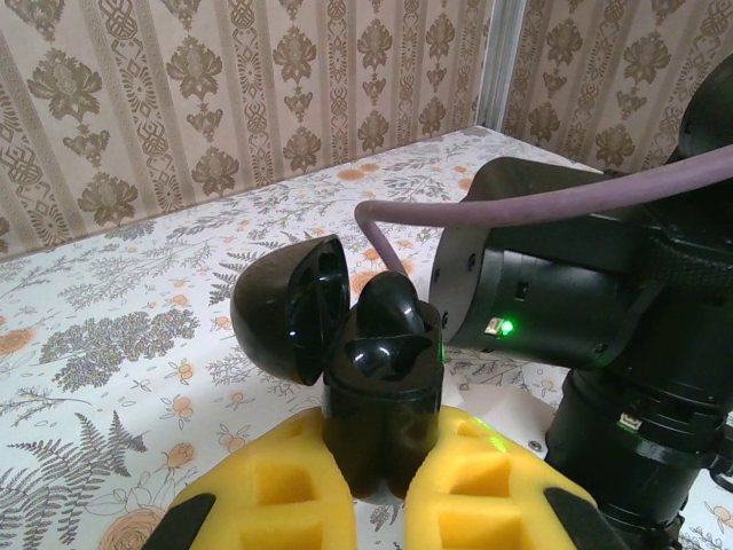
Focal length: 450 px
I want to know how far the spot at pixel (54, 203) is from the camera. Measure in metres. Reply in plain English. It's roughly 0.527 meters from the lens.
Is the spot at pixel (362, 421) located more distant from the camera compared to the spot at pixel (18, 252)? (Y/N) N
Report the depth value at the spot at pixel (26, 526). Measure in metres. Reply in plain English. Close to 0.275 meters.
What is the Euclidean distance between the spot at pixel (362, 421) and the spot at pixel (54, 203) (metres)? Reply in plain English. Roughly 0.604 meters in a straight line.
